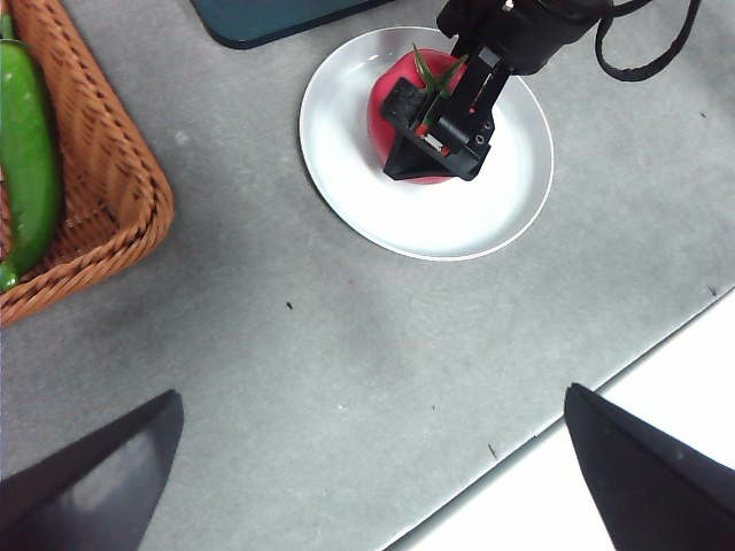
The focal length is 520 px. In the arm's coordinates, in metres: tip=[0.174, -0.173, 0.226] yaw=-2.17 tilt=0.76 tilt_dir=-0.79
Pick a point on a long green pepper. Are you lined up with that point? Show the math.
Long green pepper: at (29, 161)
Where the gripper would land if lowered vertically: (319, 454)
Gap right in the picture: about -0.172 m
Gap up in the picture: about 0.154 m
Picture right, in the arm's axes = (cos(yaw), sin(yaw)) = (cos(-2.17), sin(-2.17)) = (-0.564, -0.826)
Picture up, in the arm's axes = (-sin(yaw), cos(yaw)) = (0.826, -0.564)
Move = gap right * picture right + gap up * picture up = -0.172 * (-0.564, -0.826) + 0.154 * (0.826, -0.564) = (0.224, 0.055) m
New position = tip + move = (0.174, -0.173) + (0.224, 0.055) = (0.398, -0.118) m
Distance to move = sqrt(0.224^2 + 0.055^2) = 0.231 m
Lined up (within 0.02 m)? 0.231 >= 0.02, so no
